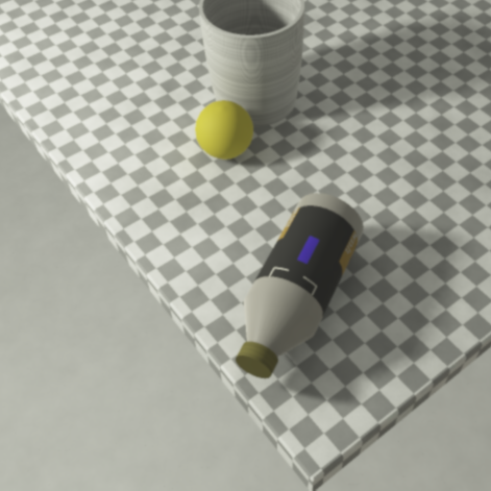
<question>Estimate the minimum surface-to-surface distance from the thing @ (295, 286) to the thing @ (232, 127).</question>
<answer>About 95 mm</answer>
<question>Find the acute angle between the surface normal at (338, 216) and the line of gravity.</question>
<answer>About 24 deg</answer>
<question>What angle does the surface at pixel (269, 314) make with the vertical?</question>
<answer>About 60 deg</answer>
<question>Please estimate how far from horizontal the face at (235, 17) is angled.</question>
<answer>About 88 deg</answer>
